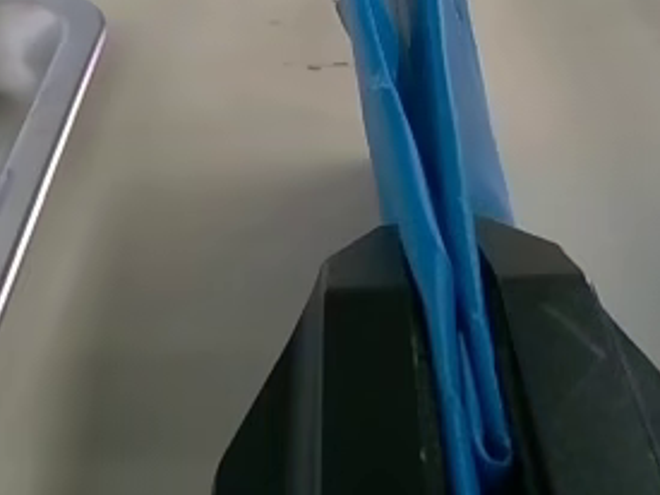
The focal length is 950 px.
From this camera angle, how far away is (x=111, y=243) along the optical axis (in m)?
0.206

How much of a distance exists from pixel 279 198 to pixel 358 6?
10.9cm

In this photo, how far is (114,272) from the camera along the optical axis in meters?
0.198

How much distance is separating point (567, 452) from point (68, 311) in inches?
5.64

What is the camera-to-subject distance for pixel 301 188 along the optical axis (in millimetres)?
214

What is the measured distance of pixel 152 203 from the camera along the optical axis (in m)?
0.216

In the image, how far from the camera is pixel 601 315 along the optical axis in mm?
73

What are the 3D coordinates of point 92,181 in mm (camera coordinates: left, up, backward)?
(56, 16, -225)

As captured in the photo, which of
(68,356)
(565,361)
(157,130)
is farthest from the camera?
(157,130)

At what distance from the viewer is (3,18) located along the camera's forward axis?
275 millimetres

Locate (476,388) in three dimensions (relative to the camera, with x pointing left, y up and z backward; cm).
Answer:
(-1.0, -1.0, -6.9)

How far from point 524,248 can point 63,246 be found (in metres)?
0.148

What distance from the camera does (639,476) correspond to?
0.206 ft

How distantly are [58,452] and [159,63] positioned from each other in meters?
0.138

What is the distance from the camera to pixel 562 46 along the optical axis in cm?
26.3

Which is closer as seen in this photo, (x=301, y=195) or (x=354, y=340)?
(x=354, y=340)

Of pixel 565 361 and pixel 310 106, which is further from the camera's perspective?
pixel 310 106

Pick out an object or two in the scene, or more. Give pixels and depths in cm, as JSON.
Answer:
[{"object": "blue folds", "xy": [399, 39], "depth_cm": 9.9}]
